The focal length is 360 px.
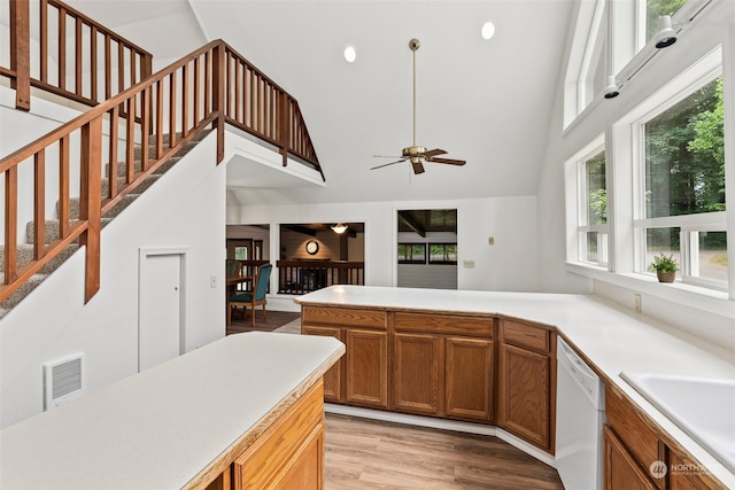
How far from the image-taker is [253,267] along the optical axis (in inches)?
302

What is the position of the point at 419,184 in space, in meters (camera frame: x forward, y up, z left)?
(5.33, 0.91, -0.78)

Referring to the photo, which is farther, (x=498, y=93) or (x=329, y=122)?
(x=329, y=122)

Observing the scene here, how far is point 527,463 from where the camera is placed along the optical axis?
7.48 feet

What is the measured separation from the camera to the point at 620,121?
243 cm

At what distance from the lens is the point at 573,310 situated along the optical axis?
8.19ft

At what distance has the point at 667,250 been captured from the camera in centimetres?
218

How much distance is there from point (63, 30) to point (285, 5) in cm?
207

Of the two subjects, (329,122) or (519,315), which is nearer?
(519,315)

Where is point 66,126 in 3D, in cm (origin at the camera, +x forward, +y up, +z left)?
(177, 59, 151)

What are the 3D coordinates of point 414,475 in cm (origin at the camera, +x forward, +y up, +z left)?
(218, -141, -28)

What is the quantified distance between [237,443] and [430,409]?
2.21 metres

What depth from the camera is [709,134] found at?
182 centimetres

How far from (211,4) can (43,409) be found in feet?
14.0

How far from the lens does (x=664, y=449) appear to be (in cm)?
103

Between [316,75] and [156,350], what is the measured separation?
3.46 meters

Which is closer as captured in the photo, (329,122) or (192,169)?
(192,169)

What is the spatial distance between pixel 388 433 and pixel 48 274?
2347 millimetres

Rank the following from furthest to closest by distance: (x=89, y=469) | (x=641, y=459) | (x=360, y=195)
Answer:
(x=360, y=195), (x=641, y=459), (x=89, y=469)

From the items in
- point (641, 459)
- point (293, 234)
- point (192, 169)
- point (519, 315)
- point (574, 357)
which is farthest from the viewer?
point (293, 234)

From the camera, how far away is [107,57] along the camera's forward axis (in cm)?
303

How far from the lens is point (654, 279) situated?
2223mm

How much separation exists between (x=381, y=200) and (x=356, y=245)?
188 inches
